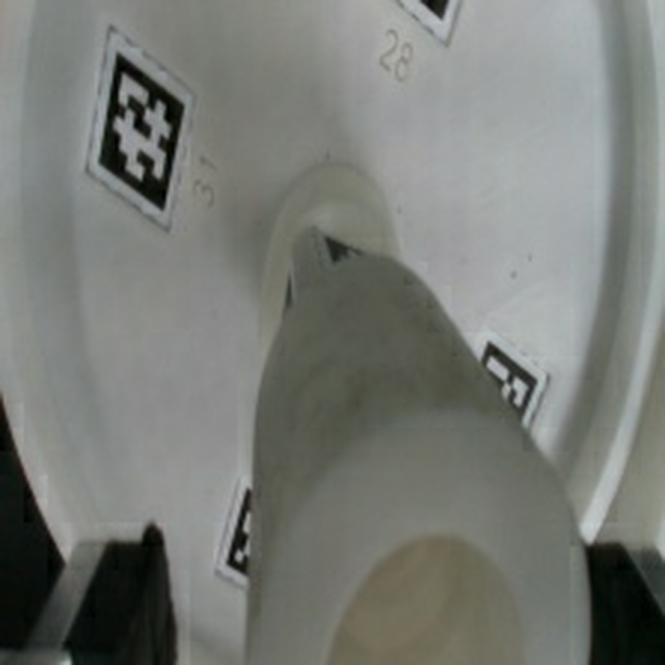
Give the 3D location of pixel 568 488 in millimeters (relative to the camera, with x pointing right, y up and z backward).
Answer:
(83, -32, -168)

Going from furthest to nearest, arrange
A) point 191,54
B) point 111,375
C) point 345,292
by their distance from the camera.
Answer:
point 111,375 > point 191,54 > point 345,292

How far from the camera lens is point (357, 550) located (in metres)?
0.06

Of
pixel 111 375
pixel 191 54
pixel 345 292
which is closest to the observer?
pixel 345 292

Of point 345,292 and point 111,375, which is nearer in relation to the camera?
point 345,292

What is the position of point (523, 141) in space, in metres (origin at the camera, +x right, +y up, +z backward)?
(0.057, 0.032, -0.144)

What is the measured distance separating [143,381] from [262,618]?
0.377 ft

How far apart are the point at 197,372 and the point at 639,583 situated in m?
0.13

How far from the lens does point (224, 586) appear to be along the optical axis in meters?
0.18

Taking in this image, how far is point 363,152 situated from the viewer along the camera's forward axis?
0.14 m

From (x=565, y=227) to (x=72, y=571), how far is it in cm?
14.3

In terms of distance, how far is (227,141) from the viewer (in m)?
0.14

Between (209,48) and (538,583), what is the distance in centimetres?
11.6

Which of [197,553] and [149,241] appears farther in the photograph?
[197,553]

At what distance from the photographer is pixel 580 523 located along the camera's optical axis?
16.2cm

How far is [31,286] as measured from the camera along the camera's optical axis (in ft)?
0.48

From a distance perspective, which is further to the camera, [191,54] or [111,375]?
[111,375]

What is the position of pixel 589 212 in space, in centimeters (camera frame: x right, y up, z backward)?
(8.0, 2.1, -14.9)

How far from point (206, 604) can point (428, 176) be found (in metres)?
0.12

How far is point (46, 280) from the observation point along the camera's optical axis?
5.79 inches

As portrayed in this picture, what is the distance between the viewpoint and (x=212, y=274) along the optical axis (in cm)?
15.0

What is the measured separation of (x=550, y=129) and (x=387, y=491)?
113 mm

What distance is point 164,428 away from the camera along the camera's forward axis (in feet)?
0.53
